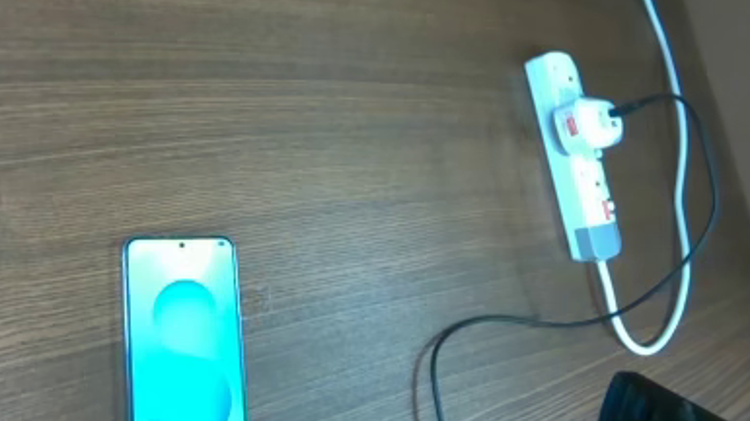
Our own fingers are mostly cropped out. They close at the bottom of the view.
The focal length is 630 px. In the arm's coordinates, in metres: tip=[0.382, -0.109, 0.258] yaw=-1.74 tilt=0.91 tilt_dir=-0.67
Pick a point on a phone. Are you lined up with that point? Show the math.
Phone: at (182, 301)
Where the gripper would land if lowered straight down: (11, 383)
Error right in the image ≈ 0.084 m
Error up in the image ≈ 0.047 m
Image right, in the arm's axes = (cos(yaw), sin(yaw)) = (cos(-1.74), sin(-1.74)) = (-0.168, -0.986)
Image up, in the arm's axes = (-sin(yaw), cos(yaw)) = (0.986, -0.168)
Move = error right × image right + error up × image up = 0.084 × (-0.168, -0.986) + 0.047 × (0.986, -0.168) = (0.032, -0.091) m
New position = tip + move = (0.382, -0.109) + (0.032, -0.091) = (0.414, -0.200) m
Length of the move = √(0.032² + (-0.091)²) = 0.096 m
Lined up (within 0.02 m)? 0.096 ≥ 0.02, so no
